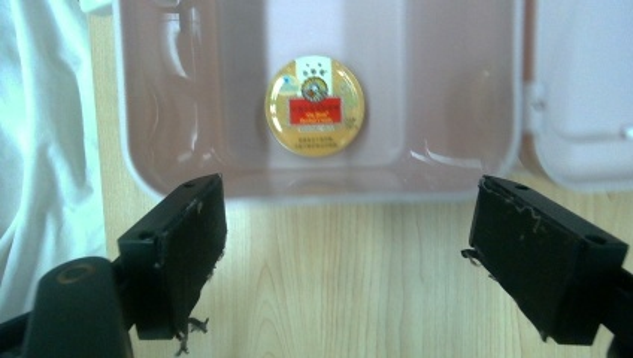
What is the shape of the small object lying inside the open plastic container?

Round

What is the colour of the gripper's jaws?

Black

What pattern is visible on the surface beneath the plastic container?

The surface displays a light wood-grain pattern.

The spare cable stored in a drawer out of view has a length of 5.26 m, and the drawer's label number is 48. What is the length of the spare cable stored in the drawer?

The length of the spare cable is 5.26 m.

Quick check: how far is pixel x=359, y=51 from the round gold tin seen at x=314, y=109? Report lengths in centimeters.

5.8

